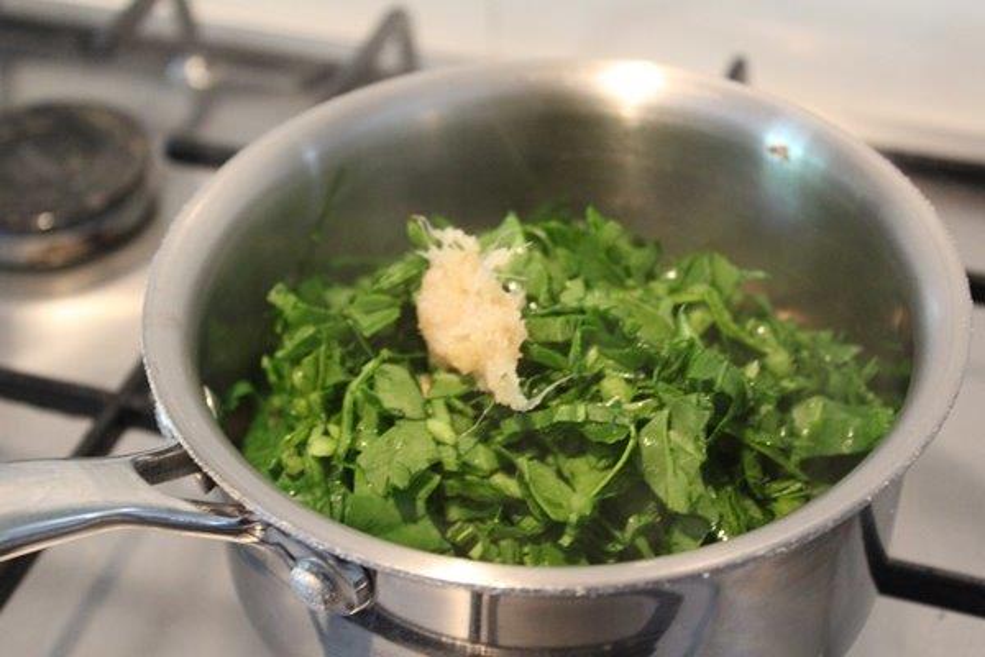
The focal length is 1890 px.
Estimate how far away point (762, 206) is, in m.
0.453
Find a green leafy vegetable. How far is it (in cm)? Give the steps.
Location: (600, 426)
Endpoints: (225, 406), (895, 406)
Size in pixels = 895 - 225 = 670 px
True size: about 14.2 cm
Distance from the camera = focal length * true size / size in pixels = 1890 * 14.2 / 670 = 40.1 cm
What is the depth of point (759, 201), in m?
0.453
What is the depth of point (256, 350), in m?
0.443
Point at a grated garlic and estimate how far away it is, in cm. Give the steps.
Location: (473, 314)
Endpoints: (442, 229), (511, 408)
Size in pixels = sqrt((511 - 442)^2 + (408 - 229)^2) = 192 px
True size: about 4.1 cm
Distance from the camera = focal length * true size / size in pixels = 1890 * 4.1 / 192 = 40.4 cm
